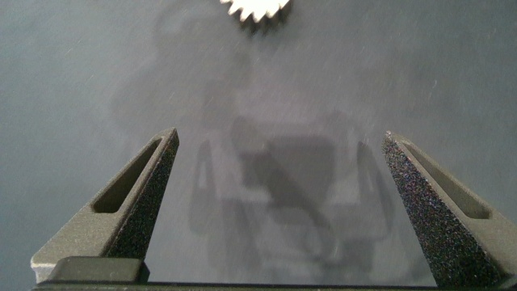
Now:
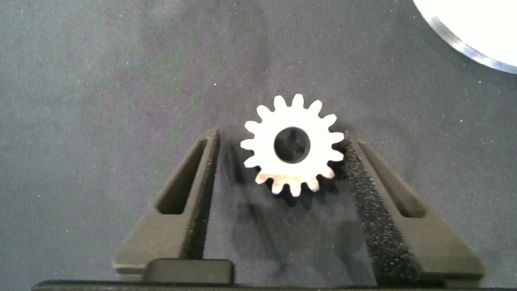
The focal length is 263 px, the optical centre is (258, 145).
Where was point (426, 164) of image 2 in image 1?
[362, 17]
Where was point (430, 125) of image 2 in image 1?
out of view
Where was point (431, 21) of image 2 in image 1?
out of view
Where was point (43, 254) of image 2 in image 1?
[72, 94]
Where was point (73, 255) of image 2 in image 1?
[95, 94]
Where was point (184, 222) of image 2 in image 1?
on the gripper
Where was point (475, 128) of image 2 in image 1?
out of view
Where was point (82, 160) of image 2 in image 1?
[103, 21]
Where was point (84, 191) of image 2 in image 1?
[104, 45]
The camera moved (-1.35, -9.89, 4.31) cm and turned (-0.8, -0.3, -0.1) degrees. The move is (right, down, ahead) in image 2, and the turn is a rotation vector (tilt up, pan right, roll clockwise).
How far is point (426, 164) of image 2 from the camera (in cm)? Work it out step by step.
In image 1: (362, 17)
Lens distortion: small
With the camera's turn undone = (362, 17) rotated by (0.8, 0.3, 0.1) degrees = (365, 12)
Shift in y = 12 - 164 = -152 px
Pixels from centre = 12 - 145 = -133 px
Depth = (focal length × move down - pixels from centre × move ahead) / shift = (263 × (-9.89) - (-133) × 4.31) / (-152) = (-2601.07 - (-573.23)) / (-152) = -2027.84 / (-152) = 13.3 cm
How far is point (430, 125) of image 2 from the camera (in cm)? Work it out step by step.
In image 1: out of view, so can't triangulate
Depth by eye ≈ 13.2 cm
